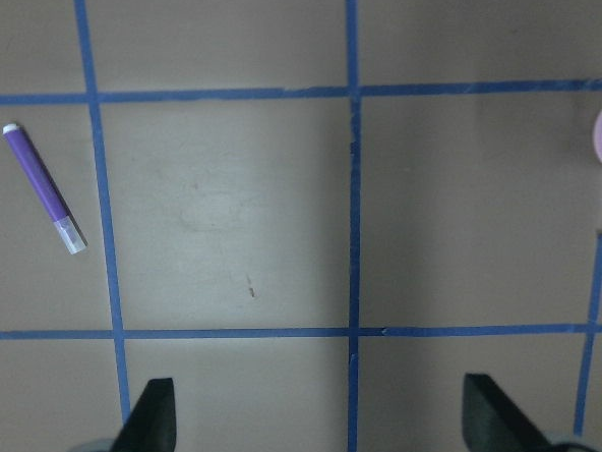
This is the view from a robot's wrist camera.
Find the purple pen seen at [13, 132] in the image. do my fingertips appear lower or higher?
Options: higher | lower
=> lower
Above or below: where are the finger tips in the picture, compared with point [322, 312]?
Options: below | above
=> below
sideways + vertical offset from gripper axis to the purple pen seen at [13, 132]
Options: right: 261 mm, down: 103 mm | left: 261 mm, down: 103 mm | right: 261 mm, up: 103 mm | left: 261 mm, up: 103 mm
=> left: 261 mm, up: 103 mm
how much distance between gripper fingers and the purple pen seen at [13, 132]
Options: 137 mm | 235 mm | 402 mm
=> 402 mm
